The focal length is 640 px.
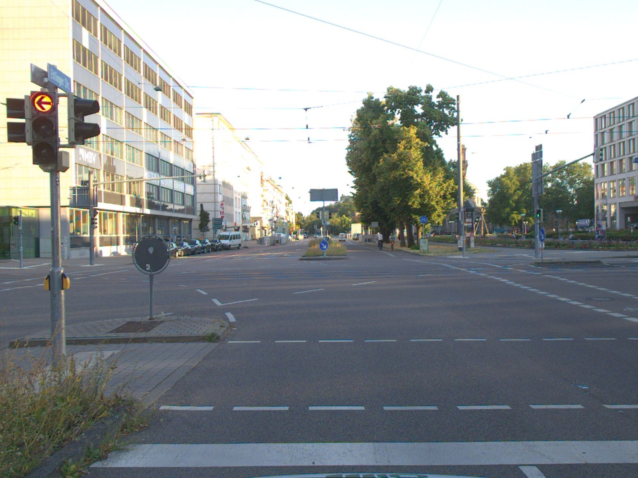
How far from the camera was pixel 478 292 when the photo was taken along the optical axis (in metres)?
17.1

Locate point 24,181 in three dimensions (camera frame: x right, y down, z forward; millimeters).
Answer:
(-23907, -4499, 53203)

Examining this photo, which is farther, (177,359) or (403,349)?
(403,349)

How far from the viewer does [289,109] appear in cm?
2126

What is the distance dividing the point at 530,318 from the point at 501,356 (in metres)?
4.14

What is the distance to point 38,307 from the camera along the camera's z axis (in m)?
15.9

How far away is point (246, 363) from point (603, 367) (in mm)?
4403

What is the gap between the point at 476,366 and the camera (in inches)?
308

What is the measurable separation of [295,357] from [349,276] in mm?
14999

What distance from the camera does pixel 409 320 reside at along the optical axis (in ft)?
39.9

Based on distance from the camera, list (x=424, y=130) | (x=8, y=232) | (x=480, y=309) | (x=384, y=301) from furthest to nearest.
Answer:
1. (x=424, y=130)
2. (x=8, y=232)
3. (x=384, y=301)
4. (x=480, y=309)

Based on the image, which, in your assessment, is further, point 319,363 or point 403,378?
point 319,363

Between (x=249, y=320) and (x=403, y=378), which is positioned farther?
(x=249, y=320)

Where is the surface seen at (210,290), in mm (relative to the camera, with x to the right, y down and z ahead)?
(-3120, 1396, 18621)

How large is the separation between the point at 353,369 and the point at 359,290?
10.1 meters

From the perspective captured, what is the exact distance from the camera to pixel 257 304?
15.0m

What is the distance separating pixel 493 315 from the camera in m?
12.8

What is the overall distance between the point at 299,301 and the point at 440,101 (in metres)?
55.6

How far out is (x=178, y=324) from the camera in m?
11.0

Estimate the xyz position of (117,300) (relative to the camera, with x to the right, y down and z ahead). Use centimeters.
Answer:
(-515, 151, 1668)

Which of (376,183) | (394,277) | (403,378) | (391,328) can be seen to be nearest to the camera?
(403,378)

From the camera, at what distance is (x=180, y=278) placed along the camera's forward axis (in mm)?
24560

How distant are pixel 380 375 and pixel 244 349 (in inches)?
97.4
